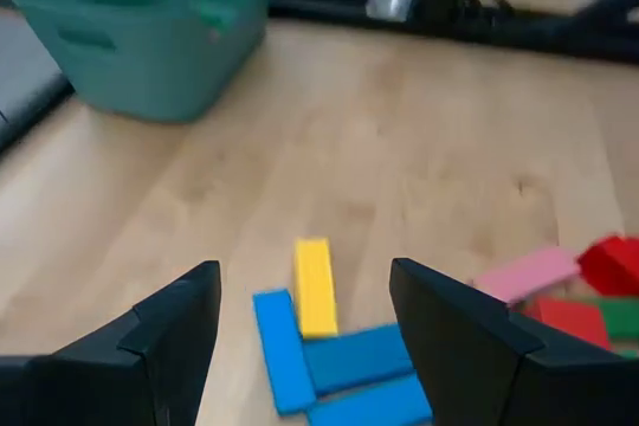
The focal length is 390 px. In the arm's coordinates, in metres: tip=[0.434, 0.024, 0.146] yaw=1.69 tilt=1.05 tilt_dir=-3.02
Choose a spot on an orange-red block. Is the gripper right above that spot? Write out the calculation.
Orange-red block: pixel (574, 317)
Spot straight below the gripper: (287, 409)
Offset right in the image ≈ 0.147 m
Offset up in the image ≈ 0.032 m
Image right, in the arm's axes = (cos(yaw), sin(yaw)) = (cos(1.69), sin(1.69)) = (-0.119, 0.993)
Image up, in the arm's axes = (-sin(yaw), cos(yaw)) = (-0.993, -0.119)
Move = offset right · image right + offset up · image up = 0.147 · (-0.119, 0.993) + 0.032 · (-0.993, -0.119) = (-0.049, 0.142) m
New position = tip + move = (0.434, 0.024) + (-0.049, 0.142) = (0.385, 0.166) m
Distance to move = √((-0.049)² + 0.142²) = 0.150 m
Lined up (within 0.02 m)? 0.150 ≥ 0.02, so no
